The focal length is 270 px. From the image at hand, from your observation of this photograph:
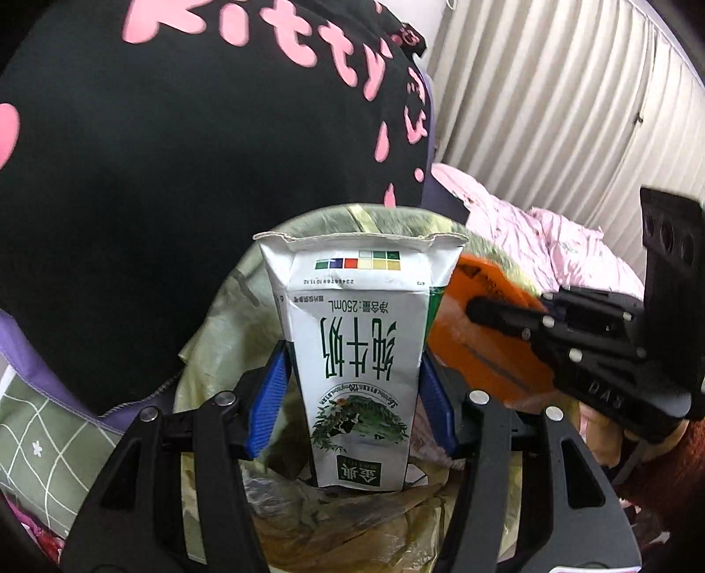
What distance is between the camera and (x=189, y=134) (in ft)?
0.305

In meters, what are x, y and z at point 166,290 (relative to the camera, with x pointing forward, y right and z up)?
(0.104, -0.083, -0.003)

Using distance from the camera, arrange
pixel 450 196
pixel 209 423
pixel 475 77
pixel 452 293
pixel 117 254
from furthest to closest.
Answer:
pixel 475 77 → pixel 450 196 → pixel 452 293 → pixel 117 254 → pixel 209 423

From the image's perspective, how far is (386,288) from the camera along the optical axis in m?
0.087

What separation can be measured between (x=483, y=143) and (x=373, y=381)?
184.3cm

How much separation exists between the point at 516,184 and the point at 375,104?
5.740 ft

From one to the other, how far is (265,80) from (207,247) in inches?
4.00

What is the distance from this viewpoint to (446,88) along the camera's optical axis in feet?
4.218

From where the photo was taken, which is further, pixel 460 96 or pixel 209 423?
pixel 460 96

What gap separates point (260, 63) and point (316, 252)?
0.123m

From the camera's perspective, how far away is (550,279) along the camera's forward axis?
911mm

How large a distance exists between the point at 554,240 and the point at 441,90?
1.123 metres

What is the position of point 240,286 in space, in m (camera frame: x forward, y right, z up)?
(0.122, -0.052, -0.002)

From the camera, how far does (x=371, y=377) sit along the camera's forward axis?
0.097m

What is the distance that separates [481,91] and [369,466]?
1.854m

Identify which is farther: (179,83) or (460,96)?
(460,96)

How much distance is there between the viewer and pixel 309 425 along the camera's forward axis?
10.2 centimetres

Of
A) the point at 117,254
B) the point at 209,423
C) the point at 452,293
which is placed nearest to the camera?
the point at 209,423

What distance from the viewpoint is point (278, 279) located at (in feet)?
0.301

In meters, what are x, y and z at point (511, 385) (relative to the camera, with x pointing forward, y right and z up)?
(0.118, 0.087, -0.054)

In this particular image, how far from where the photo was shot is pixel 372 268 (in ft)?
0.294

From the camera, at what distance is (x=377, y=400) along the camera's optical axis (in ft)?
0.322

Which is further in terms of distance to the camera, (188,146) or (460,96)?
(460,96)
